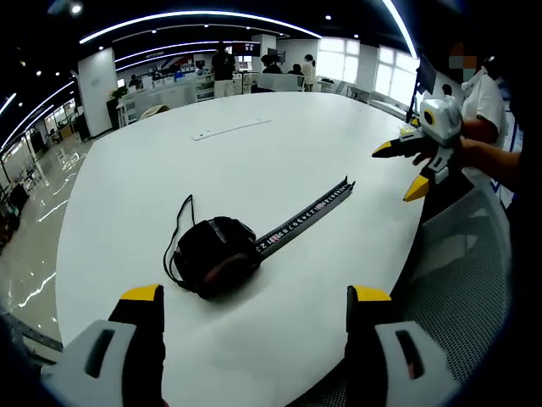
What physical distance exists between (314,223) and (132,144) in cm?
65.1

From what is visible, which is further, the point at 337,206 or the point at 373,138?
the point at 373,138

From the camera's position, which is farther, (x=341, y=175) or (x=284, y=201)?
(x=341, y=175)

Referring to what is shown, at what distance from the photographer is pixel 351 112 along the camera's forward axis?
3.128 ft

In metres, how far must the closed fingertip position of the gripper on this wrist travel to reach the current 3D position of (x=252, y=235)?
0.08

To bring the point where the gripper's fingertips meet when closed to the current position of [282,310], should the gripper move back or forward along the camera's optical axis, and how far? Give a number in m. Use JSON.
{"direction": "forward", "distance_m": 0.062}

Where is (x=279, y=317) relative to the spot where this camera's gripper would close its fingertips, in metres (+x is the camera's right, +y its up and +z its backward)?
(0.015, -0.063, -0.056)

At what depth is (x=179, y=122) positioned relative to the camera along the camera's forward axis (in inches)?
24.72

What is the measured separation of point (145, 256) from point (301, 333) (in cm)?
22.9

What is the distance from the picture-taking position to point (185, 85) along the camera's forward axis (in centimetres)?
99.8

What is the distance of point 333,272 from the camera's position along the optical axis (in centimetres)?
21.2

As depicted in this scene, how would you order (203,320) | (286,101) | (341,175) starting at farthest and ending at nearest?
(286,101) → (341,175) → (203,320)

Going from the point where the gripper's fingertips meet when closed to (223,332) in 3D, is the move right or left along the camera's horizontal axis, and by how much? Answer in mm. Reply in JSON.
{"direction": "left", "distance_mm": 45}

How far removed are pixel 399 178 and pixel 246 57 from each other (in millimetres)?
4112

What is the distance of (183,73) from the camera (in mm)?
4142

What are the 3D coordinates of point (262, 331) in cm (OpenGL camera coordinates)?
(0.1, -13.3, -15.9)

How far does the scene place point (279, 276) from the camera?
20.8 centimetres

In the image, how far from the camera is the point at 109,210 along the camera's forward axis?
10.58 inches

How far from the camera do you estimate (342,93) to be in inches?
161.47

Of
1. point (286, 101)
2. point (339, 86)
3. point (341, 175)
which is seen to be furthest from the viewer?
point (339, 86)

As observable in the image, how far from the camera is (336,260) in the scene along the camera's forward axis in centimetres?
22.4

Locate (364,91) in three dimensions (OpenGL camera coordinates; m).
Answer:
(2.835, 3.196, -3.620)

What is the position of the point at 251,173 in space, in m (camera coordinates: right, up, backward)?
(-0.023, 0.069, -0.361)

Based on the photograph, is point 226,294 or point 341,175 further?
point 341,175

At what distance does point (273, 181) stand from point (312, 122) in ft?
1.50

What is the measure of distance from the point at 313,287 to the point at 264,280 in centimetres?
6.1

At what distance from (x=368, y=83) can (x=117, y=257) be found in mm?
5764
